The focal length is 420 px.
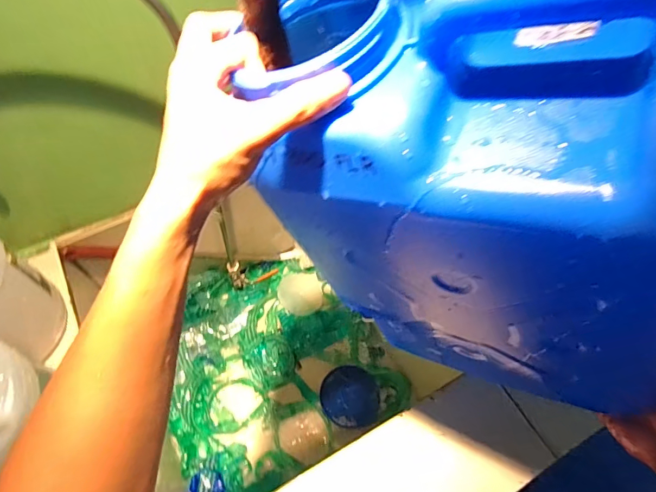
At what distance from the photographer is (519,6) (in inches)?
7.75

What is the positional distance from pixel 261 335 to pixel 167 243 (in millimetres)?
768

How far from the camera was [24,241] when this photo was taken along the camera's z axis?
2.012 ft

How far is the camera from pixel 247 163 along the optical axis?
236 mm

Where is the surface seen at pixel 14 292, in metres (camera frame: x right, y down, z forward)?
(-0.366, 0.054, 0.470)

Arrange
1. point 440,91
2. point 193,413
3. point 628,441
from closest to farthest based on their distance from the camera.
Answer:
point 440,91, point 628,441, point 193,413

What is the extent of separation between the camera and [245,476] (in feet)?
2.742

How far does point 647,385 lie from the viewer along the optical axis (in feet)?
1.214

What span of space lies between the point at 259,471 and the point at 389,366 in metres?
0.350

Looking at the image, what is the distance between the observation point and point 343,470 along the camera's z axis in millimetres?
542

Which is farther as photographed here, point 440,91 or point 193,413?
point 193,413

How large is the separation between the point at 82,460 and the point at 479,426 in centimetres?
50.9

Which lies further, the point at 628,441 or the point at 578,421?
the point at 578,421

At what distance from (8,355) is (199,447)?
1.725 feet

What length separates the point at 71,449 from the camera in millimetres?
205

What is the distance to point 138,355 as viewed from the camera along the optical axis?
9.06 inches

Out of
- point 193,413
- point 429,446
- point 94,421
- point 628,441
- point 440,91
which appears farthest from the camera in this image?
point 193,413

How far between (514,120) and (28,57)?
0.494 m

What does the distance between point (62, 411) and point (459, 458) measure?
1.594 feet

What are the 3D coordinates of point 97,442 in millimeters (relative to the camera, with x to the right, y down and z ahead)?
(-119, 101, 211)

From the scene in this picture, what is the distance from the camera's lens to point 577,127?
0.218m

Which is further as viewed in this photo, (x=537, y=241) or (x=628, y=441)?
(x=628, y=441)

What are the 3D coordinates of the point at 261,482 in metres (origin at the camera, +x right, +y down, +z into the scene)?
(-0.135, 0.476, 0.846)
